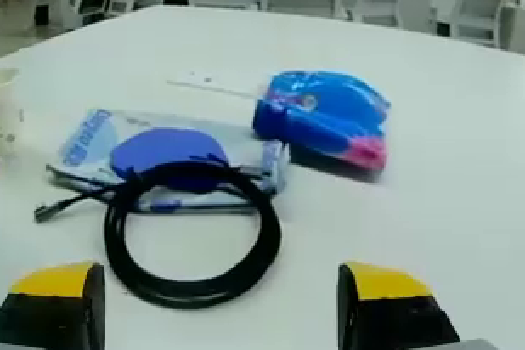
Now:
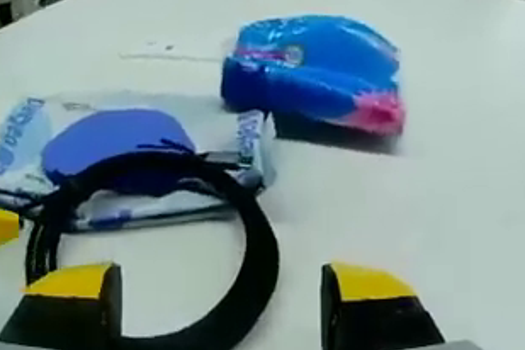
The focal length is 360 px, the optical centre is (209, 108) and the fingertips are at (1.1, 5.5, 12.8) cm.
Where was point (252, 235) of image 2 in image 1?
[264, 226]
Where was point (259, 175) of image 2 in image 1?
[273, 185]
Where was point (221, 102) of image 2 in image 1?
[252, 132]
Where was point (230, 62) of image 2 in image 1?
[262, 103]
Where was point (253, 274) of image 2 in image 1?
[263, 247]
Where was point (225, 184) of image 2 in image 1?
[250, 189]
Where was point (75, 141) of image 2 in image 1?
[138, 148]
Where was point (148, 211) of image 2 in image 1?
[194, 203]
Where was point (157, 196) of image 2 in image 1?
[199, 193]
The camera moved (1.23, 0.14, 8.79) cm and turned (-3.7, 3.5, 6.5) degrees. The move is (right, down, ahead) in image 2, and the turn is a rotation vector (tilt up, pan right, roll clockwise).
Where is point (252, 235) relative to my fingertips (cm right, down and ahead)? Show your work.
Match in image 1: (264, 226)
Lens distortion: small
Corrected for the turn = (264, 226) rotated by (3.7, -3.5, -6.5) degrees = (252, 194)
Parallax in y = 194 − 235 = -41 px
Pixels from centre = 194 − 108 = 86 px
Depth = (focal length × move down − pixels from centre × move ahead) ÷ parallax = (360 × 0.14 − 86 × 8.79) ÷ (-41) = (50.4 − 755.94) ÷ (-41) = -705.54 ÷ (-41) = 17.2 cm
Right of the camera ≈ 2.2 cm
Down from the camera ≈ 6.4 cm
Offset = (right, down, depth) − fingertips = (2.2, 6.4, 17.2) − (1.1, 5.5, 12.8) = (1.1, 0.9, 4.4) cm
Between the fingers? no
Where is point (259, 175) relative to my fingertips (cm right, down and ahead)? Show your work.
Match in image 1: (273, 185)
Lens distortion: too large to triangulate
Depth by eye ≈ 19.0 cm
Right of the camera = (x − centre x) × depth ÷ focal length = (259 − 209) × 19.0 ÷ 360 = 2.6 cm
Down from the camera = (y − centre y) × depth ÷ focal length = (175 − 108) × 19.0 ÷ 360 = 3.5 cm
Offset = (right, down, depth) − fingertips = (2.6, 3.5, 19.0) − (1.1, 5.5, 12.8) = (1.5, -2.0, 6.2) cm
Between the fingers? no
